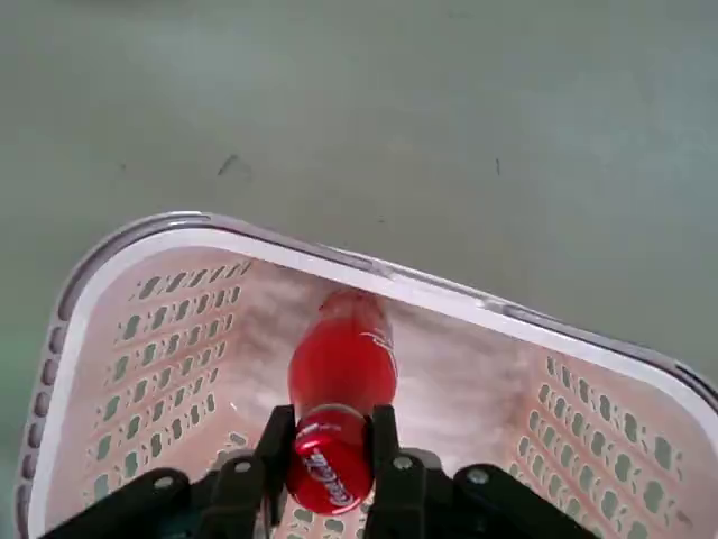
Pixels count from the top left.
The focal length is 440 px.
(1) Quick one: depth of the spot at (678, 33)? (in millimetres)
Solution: 294
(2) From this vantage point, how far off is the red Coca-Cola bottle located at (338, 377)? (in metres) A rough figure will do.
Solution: 0.17
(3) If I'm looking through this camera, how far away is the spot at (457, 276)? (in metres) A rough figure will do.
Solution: 0.34
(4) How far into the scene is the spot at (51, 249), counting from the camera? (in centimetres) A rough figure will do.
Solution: 36
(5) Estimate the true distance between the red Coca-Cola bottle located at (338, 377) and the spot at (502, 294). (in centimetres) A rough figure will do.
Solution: 20
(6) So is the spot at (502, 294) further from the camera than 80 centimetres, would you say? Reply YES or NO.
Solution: NO
